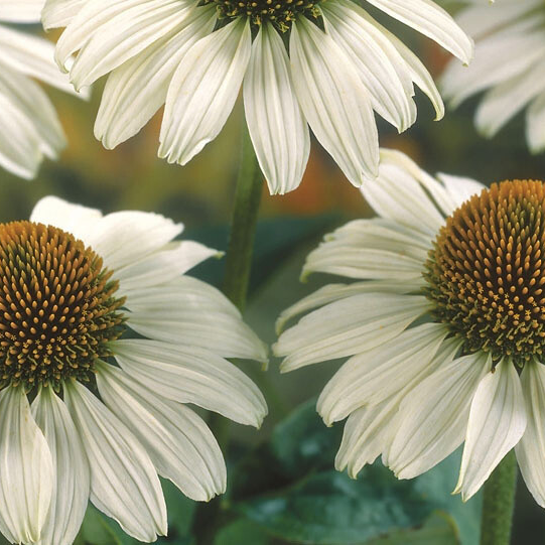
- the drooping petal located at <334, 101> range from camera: 11.6 inches.
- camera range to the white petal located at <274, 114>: 11.6 inches.
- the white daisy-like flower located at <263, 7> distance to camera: 12.0 inches.
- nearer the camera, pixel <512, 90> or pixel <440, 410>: Pixel <440, 410>.
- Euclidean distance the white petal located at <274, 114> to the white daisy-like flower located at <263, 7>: 1.0 inches.
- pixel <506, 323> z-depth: 11.9 inches.
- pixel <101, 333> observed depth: 12.2 inches.
